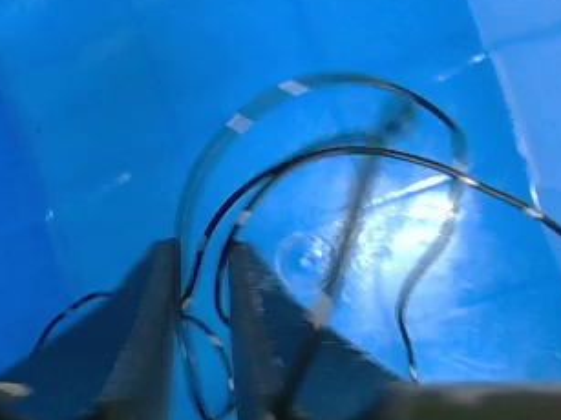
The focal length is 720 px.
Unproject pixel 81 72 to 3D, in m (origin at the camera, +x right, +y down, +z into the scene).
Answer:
(-0.053, -0.037, 0.186)

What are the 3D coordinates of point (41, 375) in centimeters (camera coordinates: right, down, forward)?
(-2.7, 1.8, 7.8)

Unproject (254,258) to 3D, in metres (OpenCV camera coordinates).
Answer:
(-0.005, 0.009, 0.129)

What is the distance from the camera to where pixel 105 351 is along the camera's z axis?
8.7 centimetres

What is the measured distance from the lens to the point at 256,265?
12.6 centimetres

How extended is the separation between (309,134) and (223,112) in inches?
0.91

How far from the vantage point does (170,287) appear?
0.400ft

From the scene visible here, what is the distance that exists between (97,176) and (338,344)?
116 mm

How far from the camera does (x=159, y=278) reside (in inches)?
4.61

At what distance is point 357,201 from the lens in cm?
19.1

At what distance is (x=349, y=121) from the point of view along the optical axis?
0.617 feet

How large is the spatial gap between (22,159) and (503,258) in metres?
0.129

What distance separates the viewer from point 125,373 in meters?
0.080

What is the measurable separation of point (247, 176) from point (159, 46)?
41 millimetres

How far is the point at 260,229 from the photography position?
0.630 ft

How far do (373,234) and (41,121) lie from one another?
0.308 ft

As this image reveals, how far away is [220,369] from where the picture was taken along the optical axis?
0.197m

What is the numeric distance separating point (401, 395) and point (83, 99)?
0.551ft
